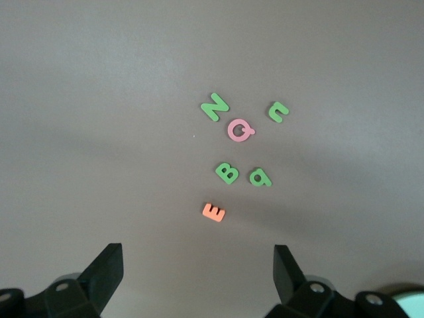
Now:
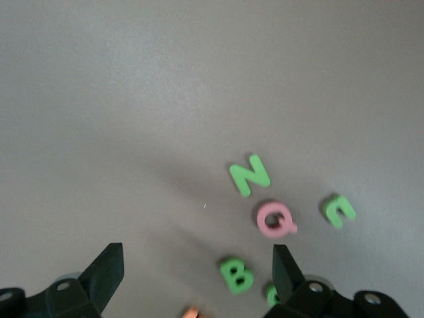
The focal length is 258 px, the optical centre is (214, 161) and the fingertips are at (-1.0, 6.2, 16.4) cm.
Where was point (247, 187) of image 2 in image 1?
[215, 115]
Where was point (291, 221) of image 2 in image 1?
[249, 127]
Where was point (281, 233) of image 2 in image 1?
[245, 137]
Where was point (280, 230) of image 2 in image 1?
[244, 135]
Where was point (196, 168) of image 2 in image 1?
[180, 114]
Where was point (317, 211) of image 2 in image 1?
[263, 116]
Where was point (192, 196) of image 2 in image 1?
[184, 132]
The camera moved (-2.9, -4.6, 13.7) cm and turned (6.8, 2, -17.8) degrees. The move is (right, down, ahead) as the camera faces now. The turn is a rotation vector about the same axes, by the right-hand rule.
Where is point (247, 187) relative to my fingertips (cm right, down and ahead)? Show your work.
Match in image 1: (215, 115)
Lens distortion: small
Without the rotation = (215, 115) rotated by (-6.8, -2, 17.8) degrees = (215, 147)
Disparity in y = 147 - 187 = -40 px
Pixels from centre = 147 - 161 = -14 px
Depth = (focal length · move down - pixels from centre · move ahead) / disparity = (258 · (-4.6) - (-14) · 13.7) / (-40) = (-1186.8 - (-191.8)) / (-40) = -995 / (-40) = 24.9 cm
Right of the camera = (x - centre x) · depth / focal length = (247 - 214) · 24.9 / 258 = 3.2 cm
Down from the camera = (y - centre y) · depth / focal length = (187 - 161) · 24.9 / 258 = 2.5 cm
Offset = (right, down, depth) - fingertips = (3.2, 2.5, 24.9) - (-1.0, 6.2, 16.4) = (4.2, -3.7, 8.5) cm
Between the fingers? no
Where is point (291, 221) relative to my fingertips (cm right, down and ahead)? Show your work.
Match in image 1: (249, 127)
Lens distortion: small
Without the rotation = (249, 127) rotated by (-6.8, -2, 17.8) degrees = (244, 168)
Disparity in y = 168 - 221 = -53 px
Pixels from centre = 168 - 161 = 7 px
Depth = (focal length · move down - pixels from centre · move ahead) / disparity = (258 · (-4.6) - 7 · 13.7) / (-53) = (-1186.8 - 95.9) / (-53) = -1282.7 / (-53) = 24.2 cm
Right of the camera ≈ 7.4 cm
Down from the camera ≈ 5.7 cm
Offset = (right, down, depth) - fingertips = (7.4, 5.7, 24.2) - (-1.0, 6.2, 16.4) = (8.4, -0.5, 7.8) cm
Between the fingers? no
